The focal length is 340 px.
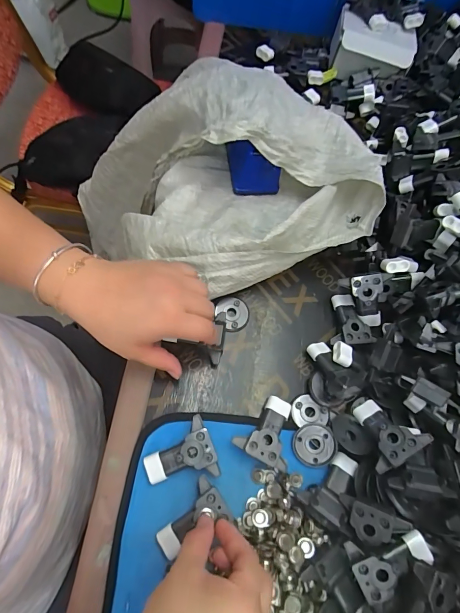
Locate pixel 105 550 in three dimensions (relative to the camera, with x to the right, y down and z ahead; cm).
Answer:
(-10.8, 21.2, 29.3)

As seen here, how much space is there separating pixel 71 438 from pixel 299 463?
23.2 centimetres

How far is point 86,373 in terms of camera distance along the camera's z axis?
1.475 feet

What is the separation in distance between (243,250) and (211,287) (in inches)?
2.08

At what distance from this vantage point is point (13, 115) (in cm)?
124.2

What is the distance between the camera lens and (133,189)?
61.0cm

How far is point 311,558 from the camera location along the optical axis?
0.30 metres

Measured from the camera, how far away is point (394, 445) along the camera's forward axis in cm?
30.8

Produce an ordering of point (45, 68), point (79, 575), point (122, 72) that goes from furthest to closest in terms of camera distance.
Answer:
point (45, 68) → point (122, 72) → point (79, 575)

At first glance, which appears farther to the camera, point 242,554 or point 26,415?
point 26,415

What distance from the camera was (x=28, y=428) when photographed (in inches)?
12.04

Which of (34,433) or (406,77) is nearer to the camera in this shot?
(34,433)

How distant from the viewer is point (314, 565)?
28.7 centimetres

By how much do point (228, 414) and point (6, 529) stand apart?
0.683ft

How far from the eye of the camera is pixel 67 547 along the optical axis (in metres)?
0.35

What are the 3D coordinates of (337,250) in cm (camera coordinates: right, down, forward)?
(13.6, -6.9, 42.9)

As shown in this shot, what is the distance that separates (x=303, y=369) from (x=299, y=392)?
0.03 metres

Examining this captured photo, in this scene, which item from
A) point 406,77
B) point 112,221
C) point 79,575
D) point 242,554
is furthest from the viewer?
point 112,221

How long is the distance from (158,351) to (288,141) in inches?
11.20

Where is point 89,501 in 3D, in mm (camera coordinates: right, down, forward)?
(-163, 226, 393)

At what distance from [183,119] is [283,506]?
0.47m

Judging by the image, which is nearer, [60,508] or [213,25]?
[60,508]

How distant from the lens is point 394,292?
39.9 cm
